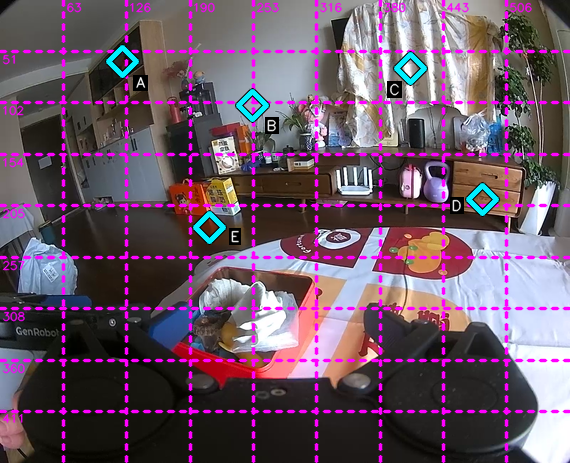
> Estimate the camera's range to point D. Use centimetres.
129cm
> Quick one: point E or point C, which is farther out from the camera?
Point E
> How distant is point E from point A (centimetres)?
247cm
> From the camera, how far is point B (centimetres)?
216cm
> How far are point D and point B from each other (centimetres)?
200cm
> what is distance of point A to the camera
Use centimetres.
224cm
